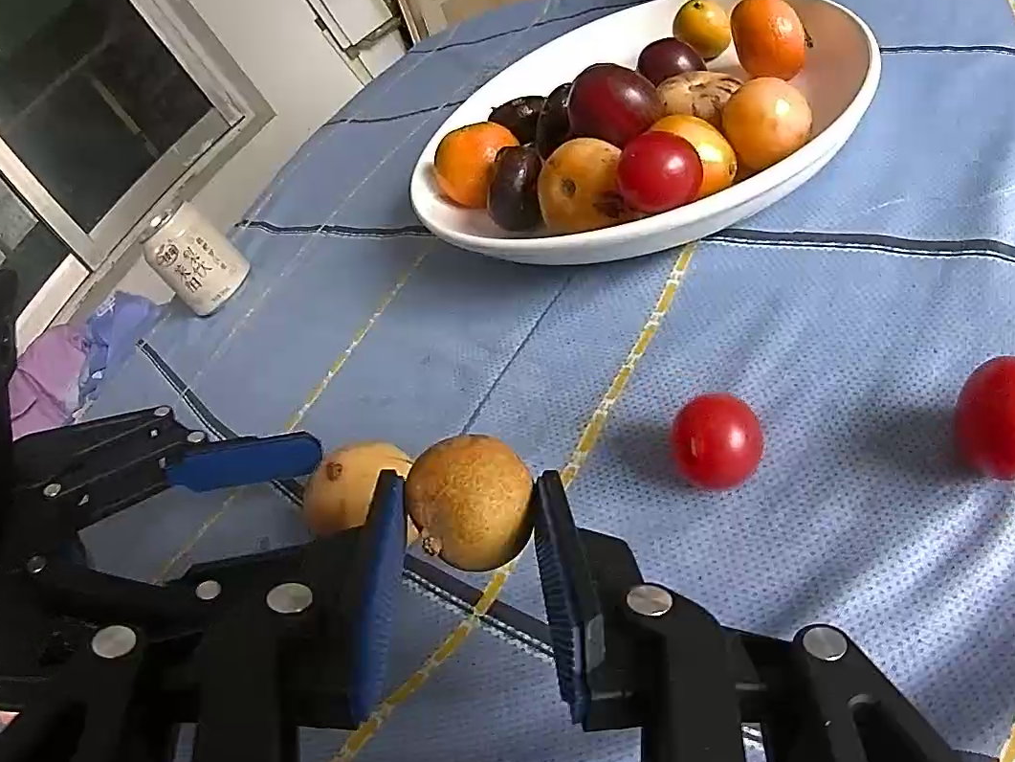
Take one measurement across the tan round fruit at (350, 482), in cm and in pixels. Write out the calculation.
True size ≈ 4.0 cm
Edge pixels: (309, 527), (387, 442)
Apparent size = √((387 − 309)² + (527 − 442)²) = 115 px
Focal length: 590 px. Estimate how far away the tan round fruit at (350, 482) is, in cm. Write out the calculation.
Depth = focal length × true size ÷ apparent size = 590 × 4.0 ÷ 115 = 20.5 cm
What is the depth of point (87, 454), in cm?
19.4
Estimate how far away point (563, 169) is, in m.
0.218
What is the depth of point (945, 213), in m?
0.163
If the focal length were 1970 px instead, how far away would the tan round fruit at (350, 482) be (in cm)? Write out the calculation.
Depth = focal length × true size ÷ apparent size = 1970 × 4.0 ÷ 115 = 68.5 cm
